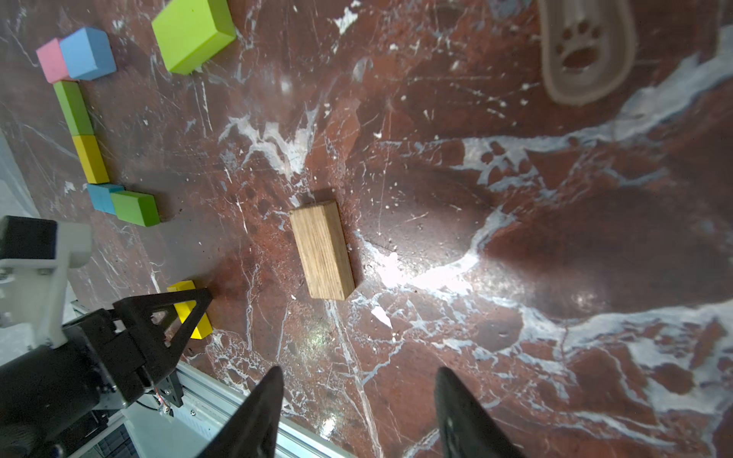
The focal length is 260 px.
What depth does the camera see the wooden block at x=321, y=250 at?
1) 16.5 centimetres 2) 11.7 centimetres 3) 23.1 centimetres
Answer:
1
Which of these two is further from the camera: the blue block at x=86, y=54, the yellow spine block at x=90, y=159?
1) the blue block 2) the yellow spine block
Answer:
2
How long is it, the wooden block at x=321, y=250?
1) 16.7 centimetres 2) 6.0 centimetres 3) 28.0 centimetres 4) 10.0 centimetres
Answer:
2
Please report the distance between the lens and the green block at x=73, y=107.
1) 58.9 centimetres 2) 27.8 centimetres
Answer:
2
